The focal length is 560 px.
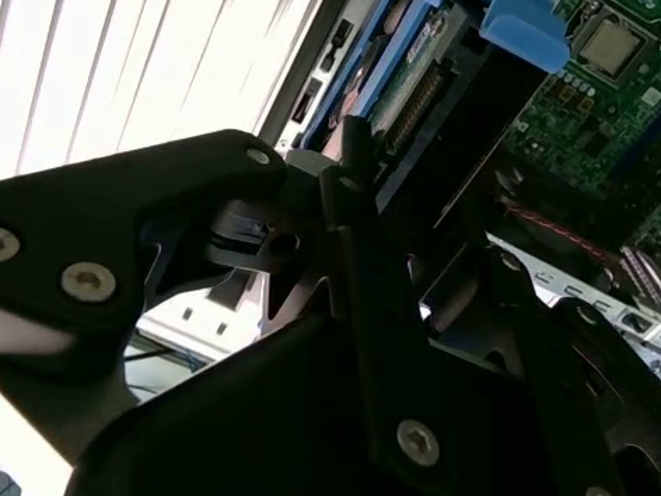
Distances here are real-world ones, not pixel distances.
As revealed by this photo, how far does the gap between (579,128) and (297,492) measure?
43.7cm

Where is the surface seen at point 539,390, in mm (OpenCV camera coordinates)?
(32, 22, 85)

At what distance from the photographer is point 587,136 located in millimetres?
433

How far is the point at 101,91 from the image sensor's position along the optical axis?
475 mm

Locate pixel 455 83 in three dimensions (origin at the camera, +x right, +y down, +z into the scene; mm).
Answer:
(28, -37, 120)

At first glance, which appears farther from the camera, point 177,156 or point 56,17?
point 56,17

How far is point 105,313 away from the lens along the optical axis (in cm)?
7.0

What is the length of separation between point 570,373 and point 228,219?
6.7cm

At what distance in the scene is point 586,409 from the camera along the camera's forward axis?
0.280ft

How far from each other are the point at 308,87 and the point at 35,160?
1.159ft

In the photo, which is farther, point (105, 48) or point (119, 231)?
point (105, 48)

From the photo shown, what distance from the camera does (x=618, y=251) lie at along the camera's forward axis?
0.40 m

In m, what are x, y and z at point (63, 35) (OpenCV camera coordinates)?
(-0.218, -0.174, 0.451)

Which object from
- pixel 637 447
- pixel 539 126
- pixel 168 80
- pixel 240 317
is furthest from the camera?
pixel 240 317

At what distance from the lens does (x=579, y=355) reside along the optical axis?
11.1cm

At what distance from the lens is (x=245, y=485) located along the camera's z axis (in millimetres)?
62

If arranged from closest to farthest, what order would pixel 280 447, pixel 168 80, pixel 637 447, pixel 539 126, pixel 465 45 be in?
pixel 280 447 → pixel 637 447 → pixel 465 45 → pixel 539 126 → pixel 168 80

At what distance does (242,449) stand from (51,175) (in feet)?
0.16

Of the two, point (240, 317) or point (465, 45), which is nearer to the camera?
point (465, 45)

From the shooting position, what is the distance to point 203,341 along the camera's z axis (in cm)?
62.5

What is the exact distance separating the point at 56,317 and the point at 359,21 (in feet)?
0.77

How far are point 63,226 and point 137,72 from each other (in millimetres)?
429

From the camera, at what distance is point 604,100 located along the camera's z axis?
0.42 m
